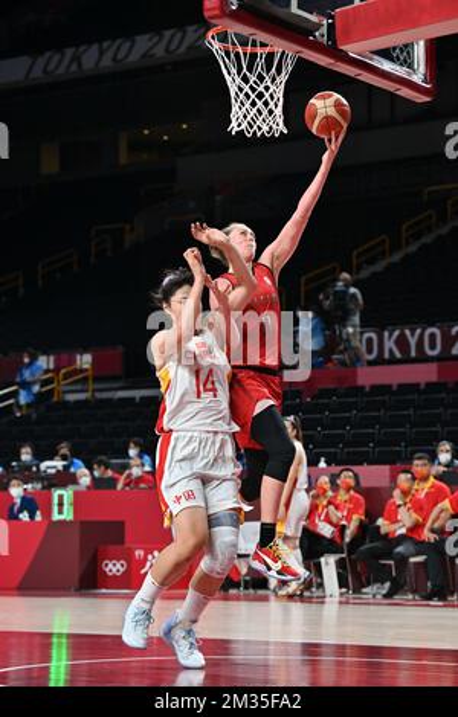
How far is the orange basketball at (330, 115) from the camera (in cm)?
827.3
